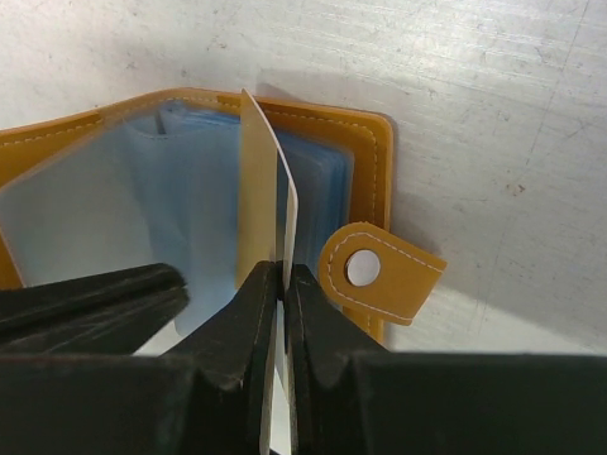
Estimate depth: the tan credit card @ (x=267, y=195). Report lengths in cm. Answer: 14.2 cm
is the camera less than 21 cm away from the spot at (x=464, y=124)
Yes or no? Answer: yes
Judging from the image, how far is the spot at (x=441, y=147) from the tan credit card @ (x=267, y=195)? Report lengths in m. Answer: 0.049 m
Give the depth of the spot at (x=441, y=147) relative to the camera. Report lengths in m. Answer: 0.128 m
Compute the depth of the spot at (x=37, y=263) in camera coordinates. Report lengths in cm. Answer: 16.2 cm
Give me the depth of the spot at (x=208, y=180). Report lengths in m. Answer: 0.164 m
